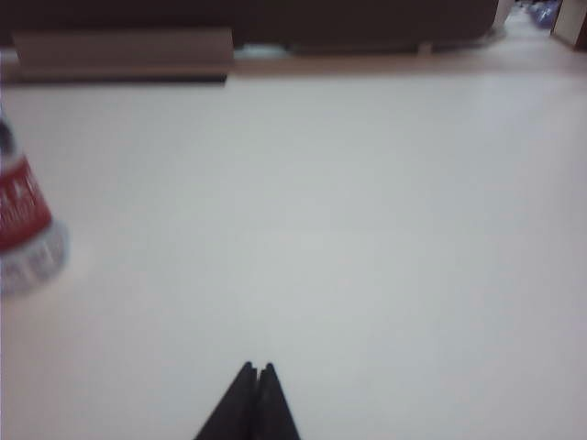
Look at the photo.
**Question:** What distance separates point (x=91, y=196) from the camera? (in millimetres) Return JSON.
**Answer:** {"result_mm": 396}

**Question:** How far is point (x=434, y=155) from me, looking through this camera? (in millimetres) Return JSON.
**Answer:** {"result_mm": 435}

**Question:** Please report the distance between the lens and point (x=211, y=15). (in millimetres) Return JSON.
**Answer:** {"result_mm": 675}

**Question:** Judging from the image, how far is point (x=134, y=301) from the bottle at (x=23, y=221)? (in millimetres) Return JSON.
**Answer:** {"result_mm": 86}

